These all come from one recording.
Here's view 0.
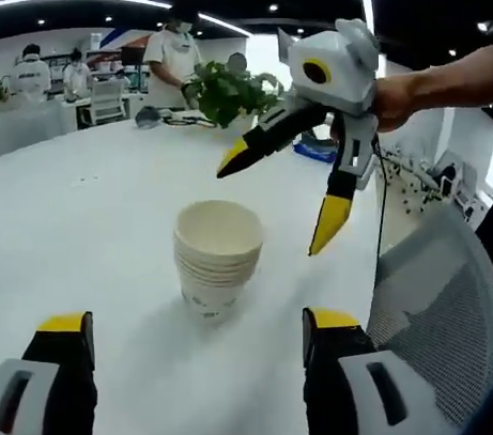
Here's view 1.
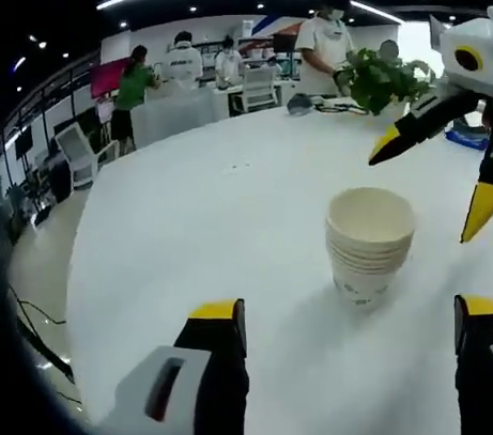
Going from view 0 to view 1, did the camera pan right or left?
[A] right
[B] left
B
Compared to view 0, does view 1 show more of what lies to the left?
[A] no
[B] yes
B
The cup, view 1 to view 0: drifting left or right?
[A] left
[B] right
A
